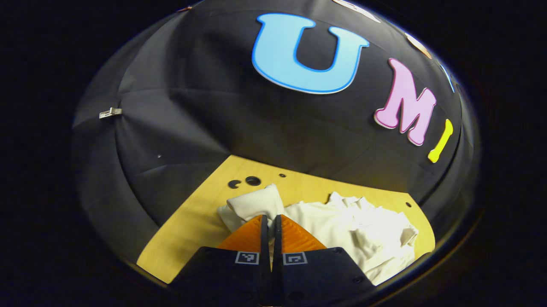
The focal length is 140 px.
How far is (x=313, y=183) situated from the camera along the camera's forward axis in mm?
518

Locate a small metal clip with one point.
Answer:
(110, 113)

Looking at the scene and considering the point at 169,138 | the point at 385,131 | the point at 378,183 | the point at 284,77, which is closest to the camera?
the point at 284,77

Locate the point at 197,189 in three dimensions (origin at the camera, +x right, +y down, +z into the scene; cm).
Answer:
(-23.1, 11.7, 36.5)

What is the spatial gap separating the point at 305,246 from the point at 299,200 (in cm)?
35.7

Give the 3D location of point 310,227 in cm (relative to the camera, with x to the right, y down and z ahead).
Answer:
(9.5, 20.0, 28.8)

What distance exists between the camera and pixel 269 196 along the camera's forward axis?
0.518 feet

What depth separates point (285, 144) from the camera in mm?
477

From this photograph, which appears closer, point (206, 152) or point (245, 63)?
point (245, 63)

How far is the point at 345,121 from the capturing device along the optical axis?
0.370 m

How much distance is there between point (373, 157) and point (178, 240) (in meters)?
0.676

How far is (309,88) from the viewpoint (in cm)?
32.0

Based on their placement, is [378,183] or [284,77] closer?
[284,77]

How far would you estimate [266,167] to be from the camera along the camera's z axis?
0.561 metres

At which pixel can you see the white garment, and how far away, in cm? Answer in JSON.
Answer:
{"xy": [363, 230], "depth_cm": 25.1}

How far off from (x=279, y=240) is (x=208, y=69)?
1.617 ft

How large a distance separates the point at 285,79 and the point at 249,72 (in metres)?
0.109

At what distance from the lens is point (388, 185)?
0.515 metres

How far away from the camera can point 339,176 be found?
1.746ft
